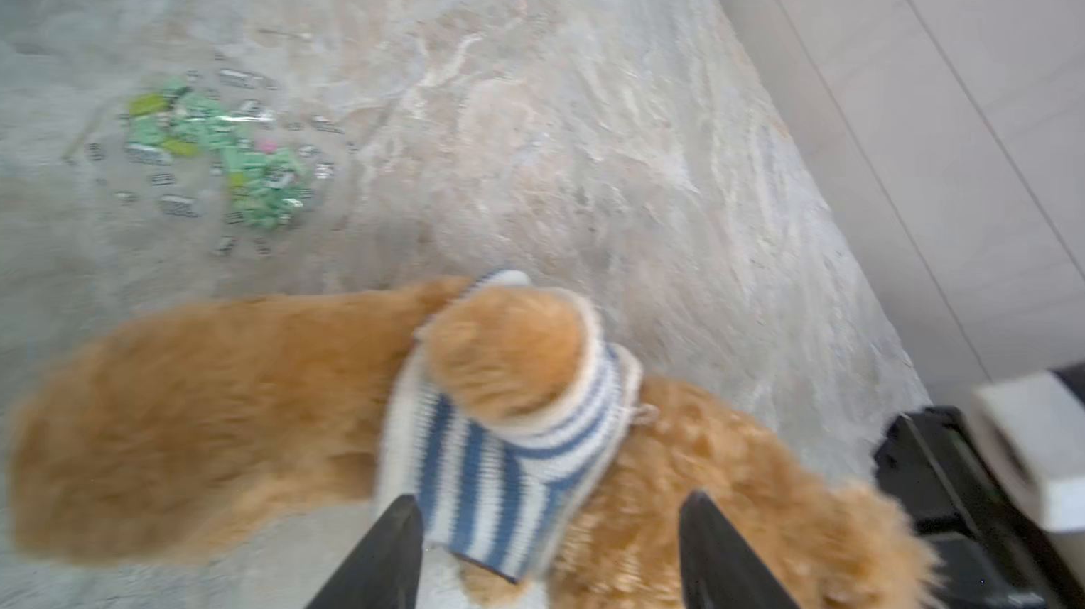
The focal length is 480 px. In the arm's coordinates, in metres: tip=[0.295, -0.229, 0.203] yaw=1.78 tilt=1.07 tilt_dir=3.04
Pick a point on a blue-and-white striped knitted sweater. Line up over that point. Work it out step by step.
Blue-and-white striped knitted sweater: pixel (503, 454)
Where the gripper would land: (436, 528)
Error right in the image ≈ 0.011 m
Error up in the image ≈ 0.018 m
Image right, in the arm's axes = (cos(yaw), sin(yaw)) = (cos(1.78), sin(1.78)) = (-0.208, 0.978)
Image up, in the arm's axes = (-sin(yaw), cos(yaw)) = (-0.978, -0.208)
Move = error right × image right + error up × image up = 0.011 × (-0.208, 0.978) + 0.018 × (-0.978, -0.208) = (-0.020, 0.007) m
New position = tip + move = (0.295, -0.229) + (-0.020, 0.007) = (0.275, -0.222) m
Distance to move = √((-0.020)² + 0.007²) = 0.021 m
Lined up to begin with (within 0.02 m)? 0.021 ≥ 0.02, so no
